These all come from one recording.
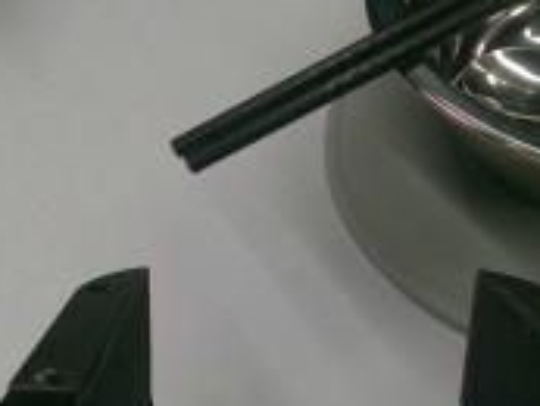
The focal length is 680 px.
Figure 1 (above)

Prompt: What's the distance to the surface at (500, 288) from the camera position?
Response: The depth is 3.7 in.

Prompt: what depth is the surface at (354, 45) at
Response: It's 6.3 in away.

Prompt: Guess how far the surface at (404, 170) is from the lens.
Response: Looks like 8.1 in.

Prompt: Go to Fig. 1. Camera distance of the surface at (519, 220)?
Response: Looks like 7.5 in.

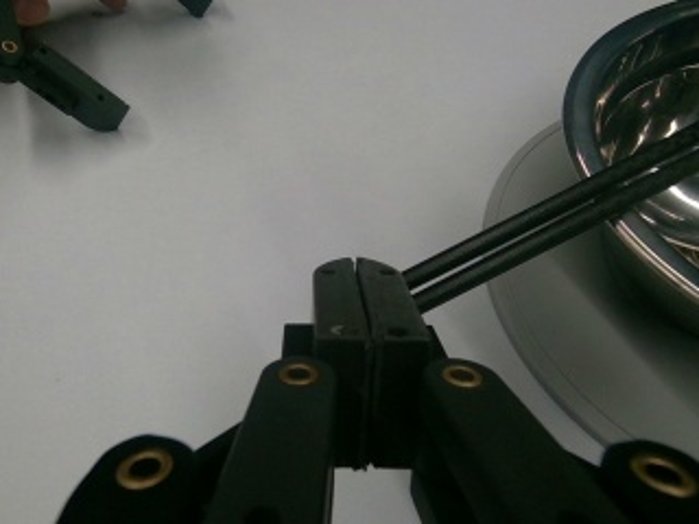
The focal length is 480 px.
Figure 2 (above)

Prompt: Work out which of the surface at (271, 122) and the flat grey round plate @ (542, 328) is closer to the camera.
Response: The flat grey round plate @ (542, 328) is closer to the camera.

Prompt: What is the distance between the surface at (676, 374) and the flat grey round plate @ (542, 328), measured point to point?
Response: Just about 1.4 in.

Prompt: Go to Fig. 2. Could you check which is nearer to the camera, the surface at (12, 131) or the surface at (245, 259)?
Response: Looks like the surface at (245, 259).

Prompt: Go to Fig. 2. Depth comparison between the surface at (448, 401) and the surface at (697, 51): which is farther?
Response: The farther one is the surface at (697, 51).

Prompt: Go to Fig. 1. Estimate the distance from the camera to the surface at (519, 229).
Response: Depth: 7.4 in.

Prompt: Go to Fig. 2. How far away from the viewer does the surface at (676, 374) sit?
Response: The depth is 5.7 in.

